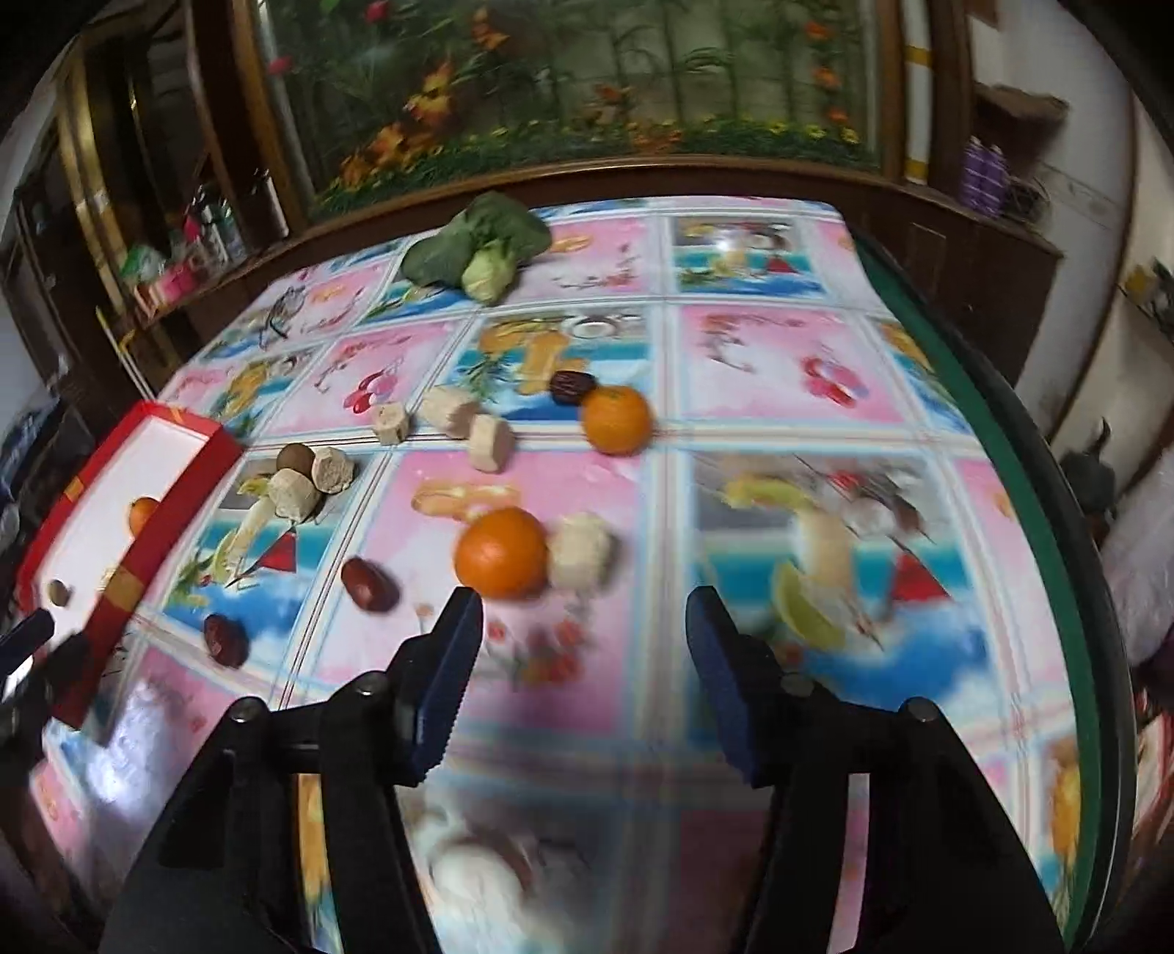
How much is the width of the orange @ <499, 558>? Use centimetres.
Somewhere near 3.1cm.
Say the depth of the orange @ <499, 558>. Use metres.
I'd say 0.142m.
